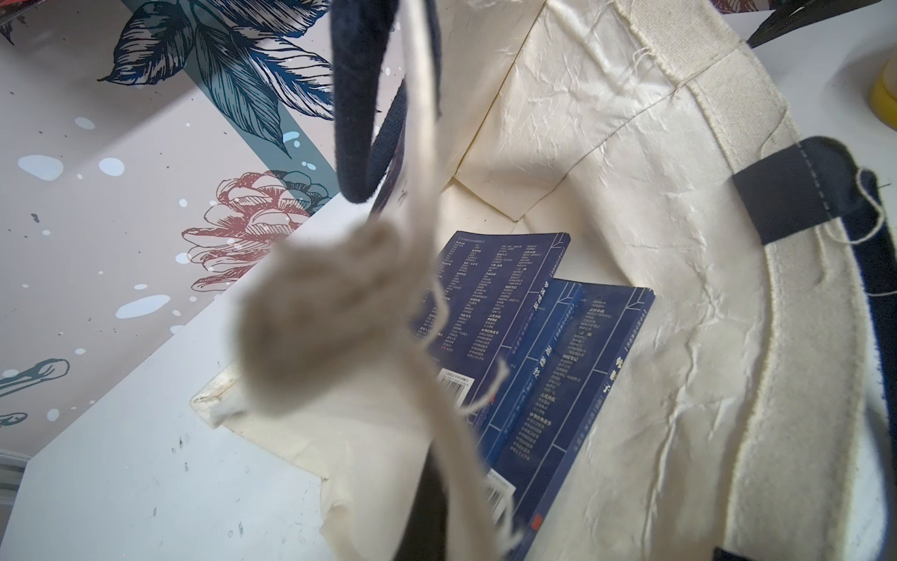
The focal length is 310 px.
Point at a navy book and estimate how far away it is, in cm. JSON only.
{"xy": [562, 297], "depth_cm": 24.0}
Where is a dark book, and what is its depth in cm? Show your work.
Location: (584, 365)
Edge pixels: (513, 504), (621, 287)
Size in pixels = sqrt((621 - 513)**2 + (504 - 287)**2) = 242 px
True size ~ 14.8 cm
Distance = focal length * true size / size in pixels = 310 * 14.8 / 242 = 19.0 cm
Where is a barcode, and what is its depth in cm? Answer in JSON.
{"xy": [456, 382], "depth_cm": 22.5}
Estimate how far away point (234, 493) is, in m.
0.292
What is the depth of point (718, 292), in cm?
17.8
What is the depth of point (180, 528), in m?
0.292
